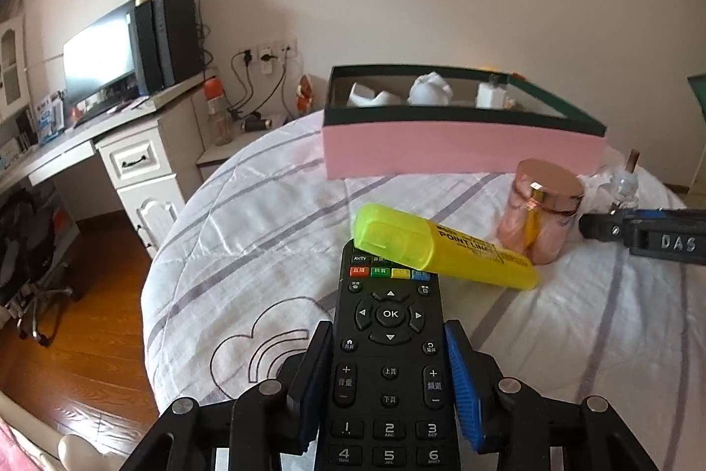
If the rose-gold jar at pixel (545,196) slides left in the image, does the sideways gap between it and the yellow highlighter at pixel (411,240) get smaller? yes
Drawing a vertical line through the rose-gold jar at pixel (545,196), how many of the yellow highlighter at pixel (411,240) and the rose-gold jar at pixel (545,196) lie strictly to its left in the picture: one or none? one
